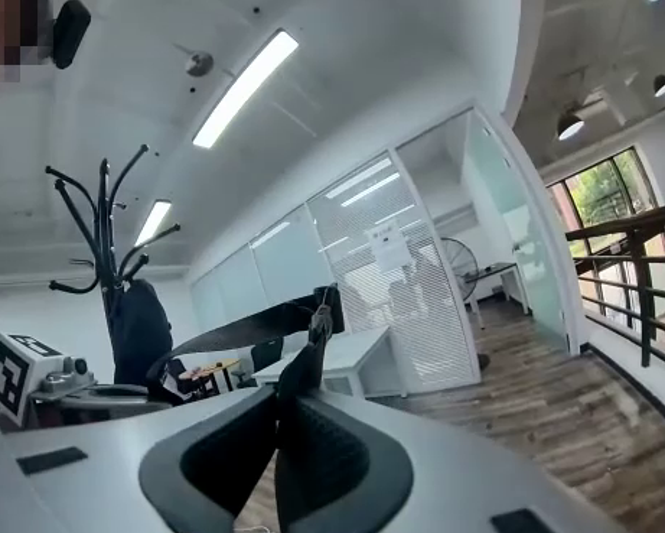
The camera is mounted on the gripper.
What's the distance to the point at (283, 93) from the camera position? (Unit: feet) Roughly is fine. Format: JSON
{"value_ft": 7}
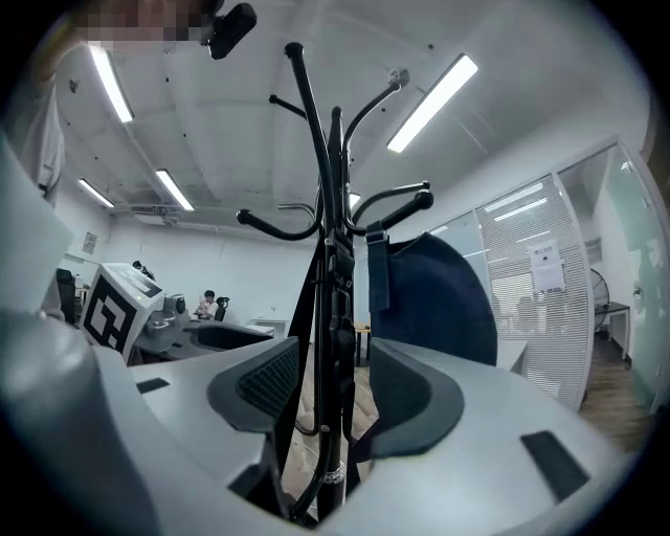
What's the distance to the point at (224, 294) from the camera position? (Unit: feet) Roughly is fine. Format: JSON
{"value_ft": 11}
